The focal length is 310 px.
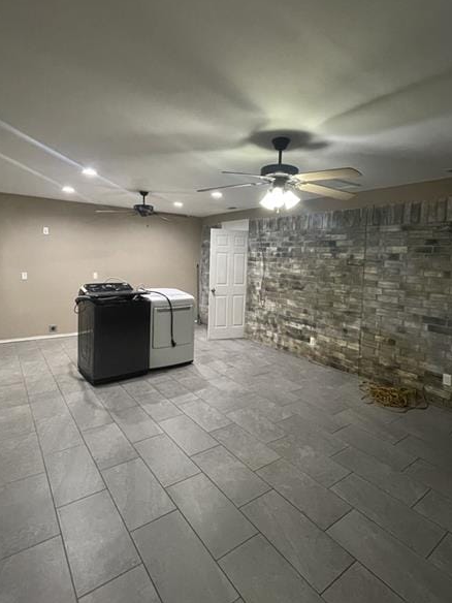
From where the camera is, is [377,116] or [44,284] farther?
[44,284]

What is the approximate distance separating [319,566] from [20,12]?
2.83 meters

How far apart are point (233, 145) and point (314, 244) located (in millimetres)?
2508

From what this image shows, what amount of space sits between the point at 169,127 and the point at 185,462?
8.11 ft

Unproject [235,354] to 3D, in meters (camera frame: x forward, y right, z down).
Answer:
(4.99, 0.15, 0.80)

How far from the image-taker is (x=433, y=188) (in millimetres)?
3299

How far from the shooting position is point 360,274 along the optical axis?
13.1 ft

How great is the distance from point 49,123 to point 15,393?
109 inches

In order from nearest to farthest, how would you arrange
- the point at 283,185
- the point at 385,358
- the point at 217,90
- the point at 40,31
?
1. the point at 40,31
2. the point at 217,90
3. the point at 283,185
4. the point at 385,358

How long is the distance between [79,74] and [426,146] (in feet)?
8.13

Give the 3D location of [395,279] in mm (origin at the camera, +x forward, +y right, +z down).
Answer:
(3660, 2004, -286)

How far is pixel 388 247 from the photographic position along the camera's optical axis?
146 inches

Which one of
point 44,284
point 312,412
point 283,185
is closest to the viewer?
point 283,185

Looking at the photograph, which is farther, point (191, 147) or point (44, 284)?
point (44, 284)

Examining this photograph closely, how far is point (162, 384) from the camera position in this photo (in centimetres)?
380

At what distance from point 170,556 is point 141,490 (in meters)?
0.50

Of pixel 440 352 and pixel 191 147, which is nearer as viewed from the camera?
pixel 191 147

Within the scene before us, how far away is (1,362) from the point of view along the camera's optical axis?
4.28m

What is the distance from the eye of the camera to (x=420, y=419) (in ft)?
10.4

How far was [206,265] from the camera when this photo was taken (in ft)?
23.0

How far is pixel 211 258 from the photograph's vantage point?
5423 mm

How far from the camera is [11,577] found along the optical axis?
160 cm

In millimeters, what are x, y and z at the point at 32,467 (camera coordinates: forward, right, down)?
(2355, -1394, 1172)
